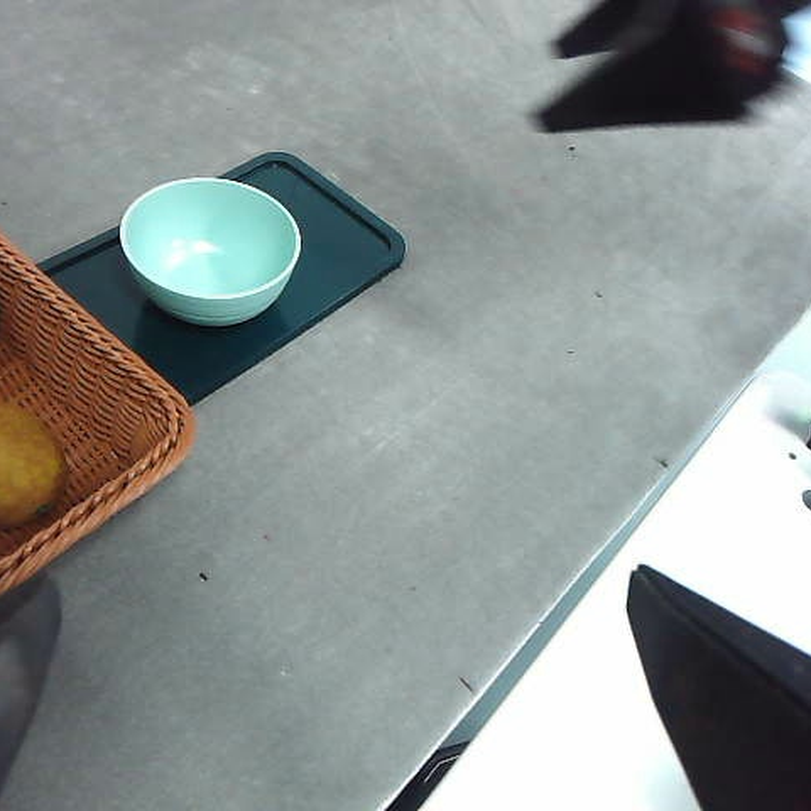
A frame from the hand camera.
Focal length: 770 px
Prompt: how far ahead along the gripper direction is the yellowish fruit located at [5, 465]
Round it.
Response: The yellowish fruit located at [5, 465]: 10 inches.

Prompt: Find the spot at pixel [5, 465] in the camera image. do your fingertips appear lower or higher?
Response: In the camera image, the fingertips appear lower than the spot at pixel [5, 465].

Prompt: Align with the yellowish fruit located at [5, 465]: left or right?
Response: It's left for the yellowish fruit located at [5, 465].

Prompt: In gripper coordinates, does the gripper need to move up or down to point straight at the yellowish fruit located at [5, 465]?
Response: It's down in the gripper's frame.

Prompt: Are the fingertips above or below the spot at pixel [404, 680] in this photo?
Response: In the photo, the fingertips are above the spot at pixel [404, 680].

